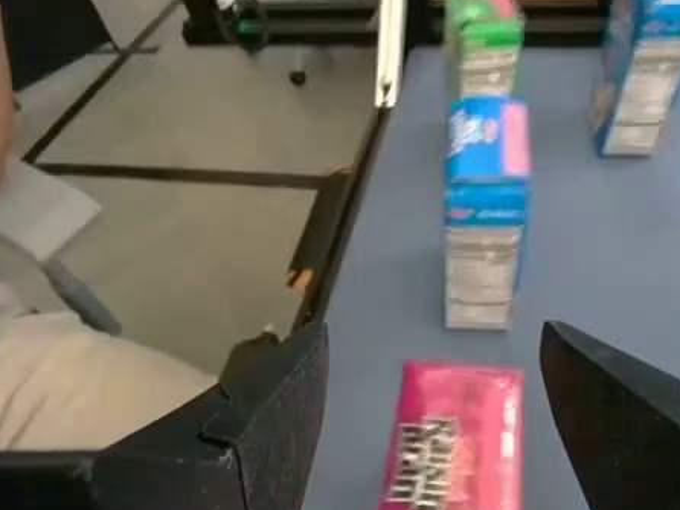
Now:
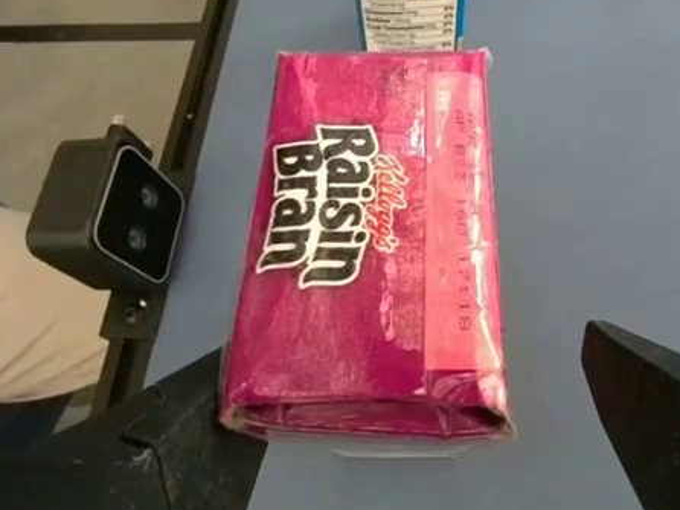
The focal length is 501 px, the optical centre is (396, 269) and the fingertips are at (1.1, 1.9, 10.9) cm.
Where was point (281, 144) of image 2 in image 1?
[403, 423]
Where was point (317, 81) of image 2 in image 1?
[427, 387]
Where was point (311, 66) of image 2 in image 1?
[425, 376]
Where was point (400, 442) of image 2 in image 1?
out of view
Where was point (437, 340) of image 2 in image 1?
out of view
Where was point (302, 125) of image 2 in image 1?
[416, 414]
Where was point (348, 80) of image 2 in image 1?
[444, 388]
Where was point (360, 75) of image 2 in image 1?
[452, 385]
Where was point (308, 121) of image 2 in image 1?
[420, 412]
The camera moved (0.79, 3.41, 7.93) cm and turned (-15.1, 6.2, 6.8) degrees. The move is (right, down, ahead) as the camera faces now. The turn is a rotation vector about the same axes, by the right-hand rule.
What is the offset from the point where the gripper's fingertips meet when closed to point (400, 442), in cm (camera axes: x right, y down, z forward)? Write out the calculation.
Same point in image 1: out of view, so can't triangulate
Depth ≈ 9.2 cm
Right of the camera = (x - centre x) · depth / focal length = (400 - 396) · 9.2 / 501 = 0.1 cm
Down from the camera = (y - centre y) · depth / focal length = (442 - 269) · 9.2 / 501 = 3.2 cm
From the fingertips = (right, down, depth) - fingertips = (0.1, 3.2, 9.2) - (1.1, 1.9, 10.9) = (-1.0, 1.3, -1.7) cm
Would the fingertips close on that exact spot? yes
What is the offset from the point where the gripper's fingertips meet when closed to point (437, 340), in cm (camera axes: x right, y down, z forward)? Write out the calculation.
Same point in image 1: out of view, so can't triangulate
Depth ≈ 7.6 cm
Right of the camera = (x - centre x) · depth / focal length = (437 - 396) · 7.6 / 501 = 0.6 cm
Down from the camera = (y - centre y) · depth / focal length = (340 - 269) · 7.6 / 501 = 1.1 cm
From the fingertips = (right, down, depth) - fingertips = (0.6, 1.1, 7.6) - (1.1, 1.9, 10.9) = (-0.5, -0.8, -3.3) cm
Would the fingertips close on that exact spot? no
